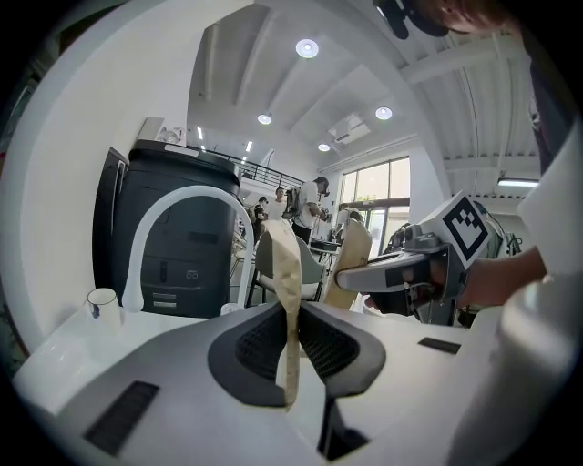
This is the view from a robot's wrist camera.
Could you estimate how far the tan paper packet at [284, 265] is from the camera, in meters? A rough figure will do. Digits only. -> 0.09
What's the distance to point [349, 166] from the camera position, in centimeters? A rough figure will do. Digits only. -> 572
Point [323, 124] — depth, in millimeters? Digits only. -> 4526
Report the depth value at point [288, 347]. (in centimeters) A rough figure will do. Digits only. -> 9
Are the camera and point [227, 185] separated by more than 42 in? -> no
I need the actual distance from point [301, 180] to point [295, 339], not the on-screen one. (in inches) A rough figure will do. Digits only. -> 275
